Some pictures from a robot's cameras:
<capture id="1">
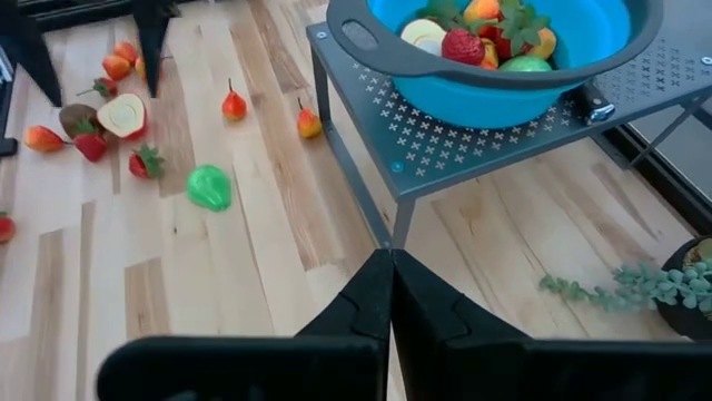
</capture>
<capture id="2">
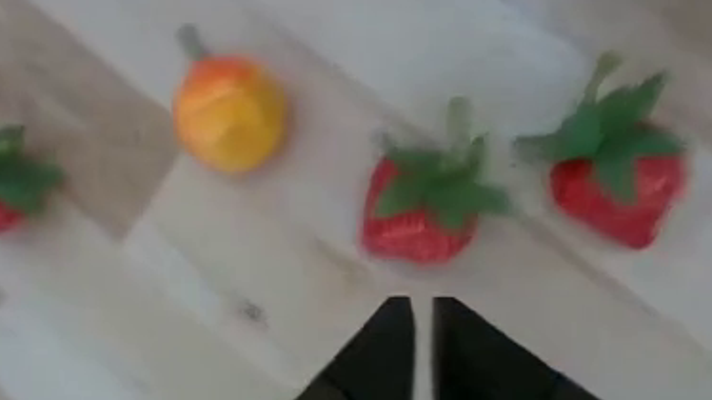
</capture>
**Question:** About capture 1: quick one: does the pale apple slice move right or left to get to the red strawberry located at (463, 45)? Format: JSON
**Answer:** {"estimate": "right"}

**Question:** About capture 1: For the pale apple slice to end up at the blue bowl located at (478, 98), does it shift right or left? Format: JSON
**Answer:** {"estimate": "right"}

